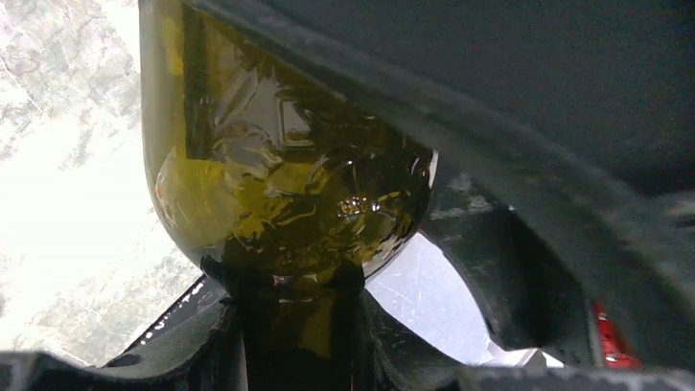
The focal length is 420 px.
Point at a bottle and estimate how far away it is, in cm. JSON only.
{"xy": [289, 181], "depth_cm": 8.8}
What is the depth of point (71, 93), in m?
0.187
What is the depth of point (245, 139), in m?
0.085
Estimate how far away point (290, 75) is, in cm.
7.9
